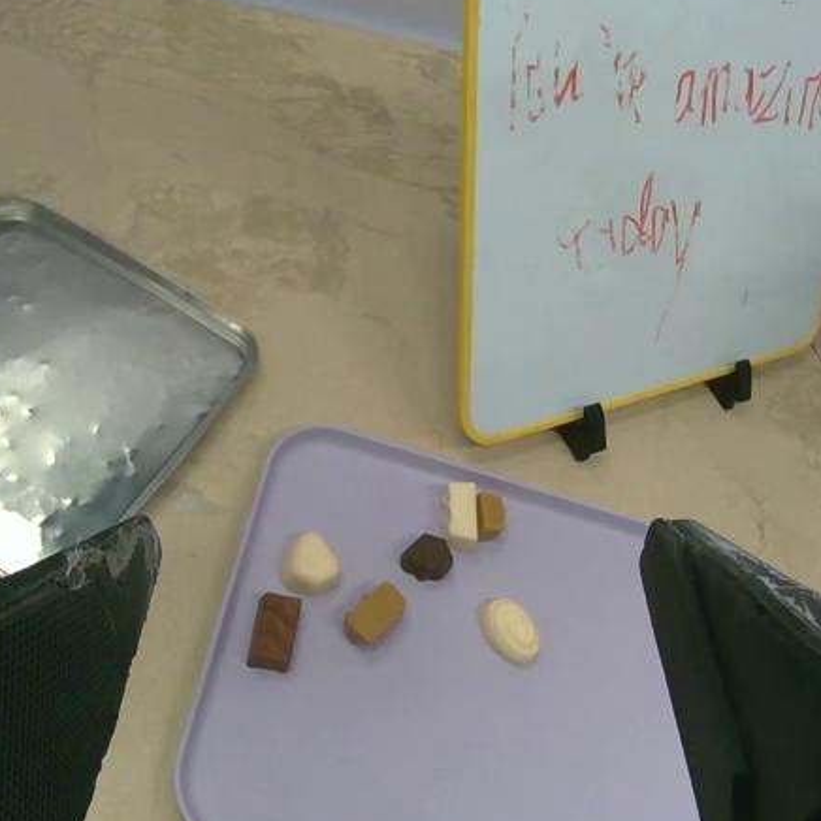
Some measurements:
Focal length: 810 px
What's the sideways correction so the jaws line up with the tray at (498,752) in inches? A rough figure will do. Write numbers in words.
right one inch
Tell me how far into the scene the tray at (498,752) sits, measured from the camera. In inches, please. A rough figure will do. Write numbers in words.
sixteen inches
